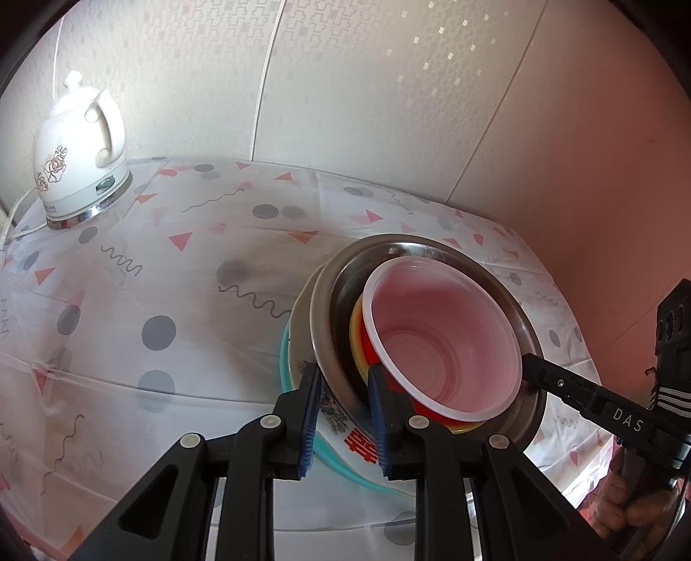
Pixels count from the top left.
Has the patterned tablecloth at 173,268 got more than 10 inches of space between it and the camera? Format: JSON

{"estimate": false}

Has the steel bowl at 328,328 got more than 7.9 inches of space between it and the camera? Format: JSON

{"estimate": false}

Has the surface at 215,356 got more than 10 inches of space between it and the camera? Format: JSON

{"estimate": false}

